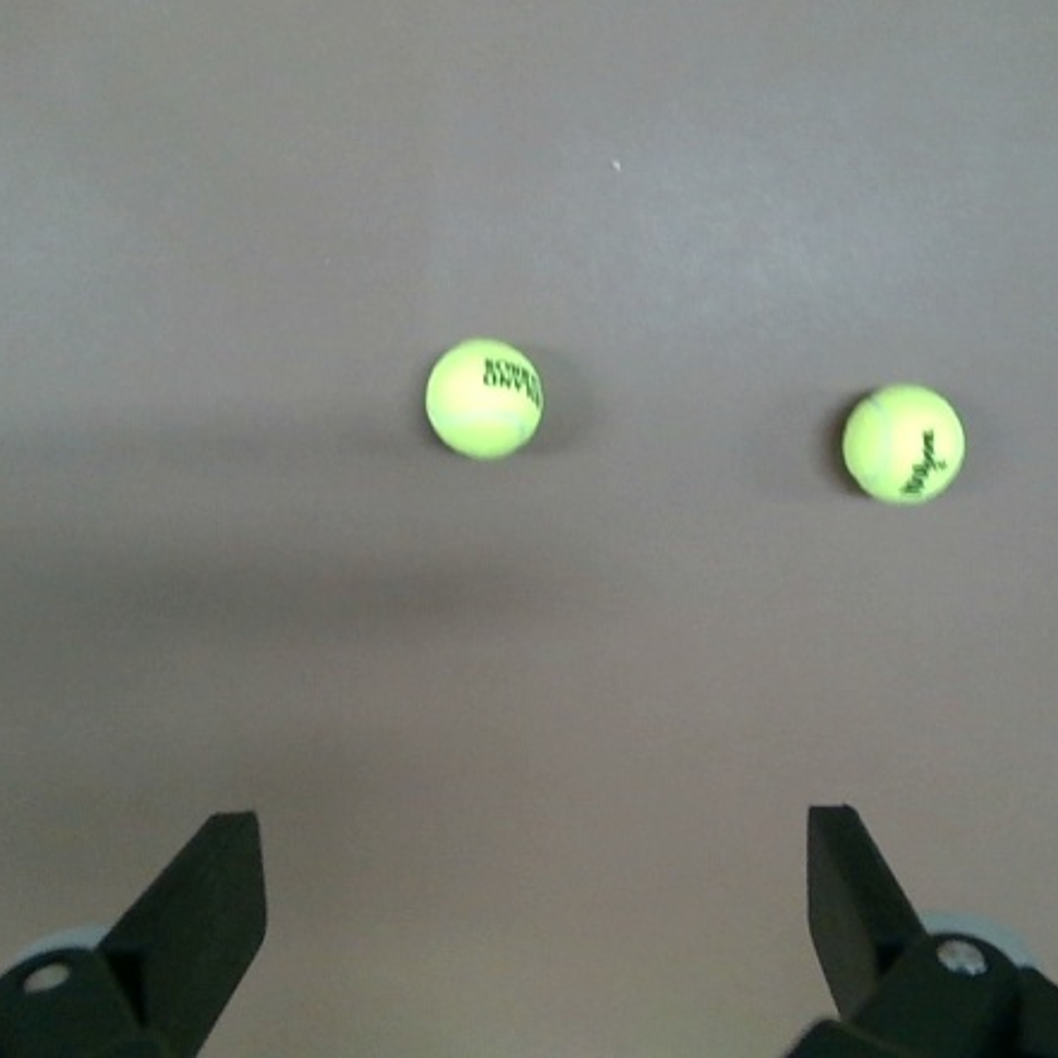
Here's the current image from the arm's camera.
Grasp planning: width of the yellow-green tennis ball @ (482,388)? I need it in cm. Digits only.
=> 6.4
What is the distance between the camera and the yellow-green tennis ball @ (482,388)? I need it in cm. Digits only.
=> 50.7
